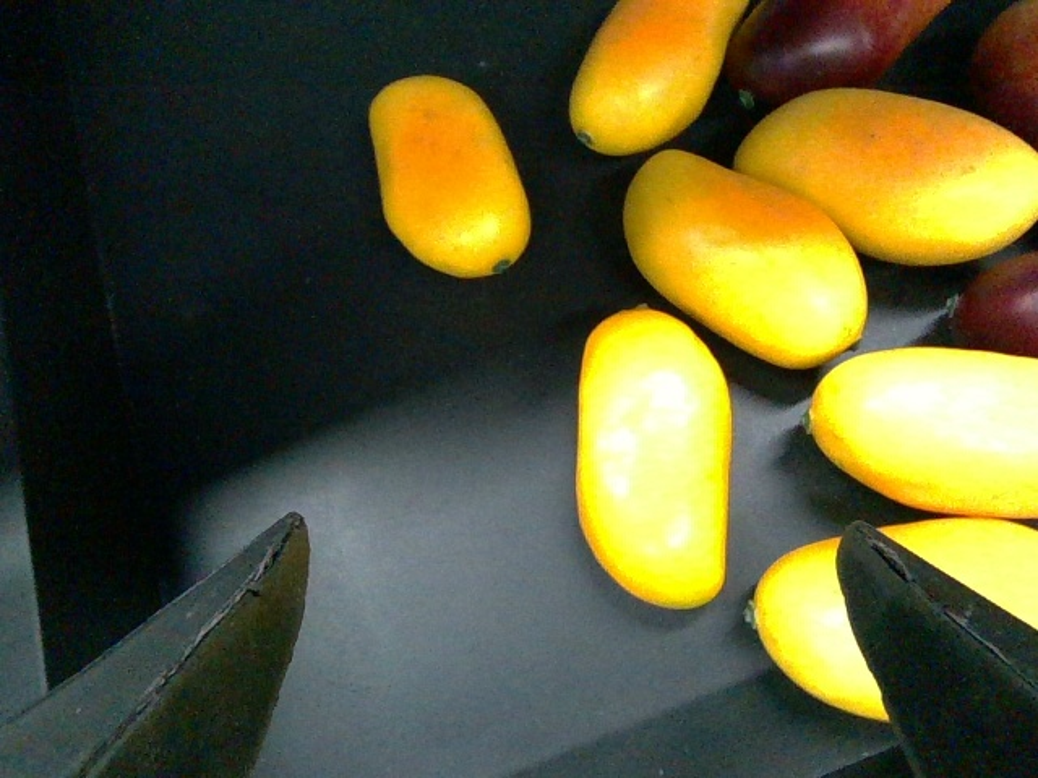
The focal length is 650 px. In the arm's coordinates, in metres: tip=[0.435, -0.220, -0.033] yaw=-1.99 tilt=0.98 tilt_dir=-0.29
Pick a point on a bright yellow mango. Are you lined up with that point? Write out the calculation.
Bright yellow mango: at (652, 457)
Going straight down, the gripper lands at: (614, 641)
Error right in the picture ≈ 0.020 m
Error up in the picture ≈ 0.059 m
Picture right, in the arm's axes = (cos(yaw), sin(yaw)) = (cos(-1.99), sin(-1.99)) = (-0.407, -0.913)
Picture up, in the arm's axes = (-sin(yaw), cos(yaw)) = (0.913, -0.407)
Move = error right × picture right + error up × picture up = 0.020 × (-0.407, -0.913) + 0.059 × (0.913, -0.407) = (0.046, -0.042) m
New position = tip + move = (0.435, -0.220) + (0.046, -0.042) = (0.481, -0.262) m
Length of the move = √(0.046² + (-0.042)²) = 0.062 m
Lined up (within 0.02 m)? 0.062 ≥ 0.02, so no
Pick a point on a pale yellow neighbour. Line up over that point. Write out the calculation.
Pale yellow neighbour: at (935, 423)
Going straight down, the gripper lands at: (614, 641)
Error right in the picture ≈ 0.115 m
Error up in the picture ≈ 0.066 m
Picture right, in the arm's axes = (cos(yaw), sin(yaw)) = (cos(-1.99), sin(-1.99)) = (-0.407, -0.913)
Picture up, in the arm's axes = (-sin(yaw), cos(yaw)) = (0.913, -0.407)
Move = error right × picture right + error up × picture up = 0.115 × (-0.407, -0.913) + 0.066 × (0.913, -0.407) = (0.013, -0.132) m
New position = tip + move = (0.435, -0.220) + (0.013, -0.132) = (0.448, -0.352) m
Length of the move = √(0.013² + (-0.132)²) = 0.133 m
Lined up to begin with (within 0.02 m)? 0.133 ≥ 0.02, so no
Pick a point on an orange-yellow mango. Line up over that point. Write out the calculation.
Orange-yellow mango: at (743, 250)
Going straight down, the gripper lands at: (614, 641)
Error right in the picture ≈ 0.061 m
Error up in the picture ≈ 0.141 m
Picture right, in the arm's axes = (cos(yaw), sin(yaw)) = (cos(-1.99), sin(-1.99)) = (-0.407, -0.913)
Picture up, in the arm's axes = (-sin(yaw), cos(yaw)) = (0.913, -0.407)
Move = error right × picture right + error up × picture up = 0.061 × (-0.407, -0.913) + 0.141 × (0.913, -0.407) = (0.104, -0.113) m
New position = tip + move = (0.435, -0.220) + (0.104, -0.113) = (0.539, -0.333) m
Length of the move = √(0.104² + (-0.113)²) = 0.154 m
Lined up to begin with (within 0.02 m)? 0.154 ≥ 0.02, so no
